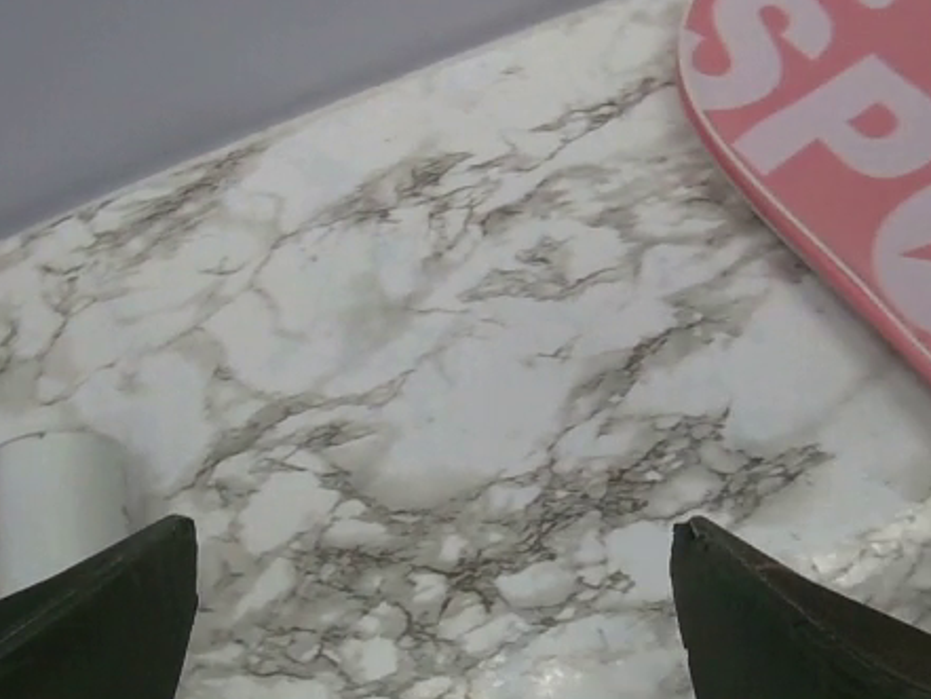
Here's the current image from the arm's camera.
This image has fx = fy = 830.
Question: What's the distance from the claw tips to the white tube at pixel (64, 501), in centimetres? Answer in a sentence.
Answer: The distance from the fingertips to the white tube at pixel (64, 501) is 36.3 centimeters.

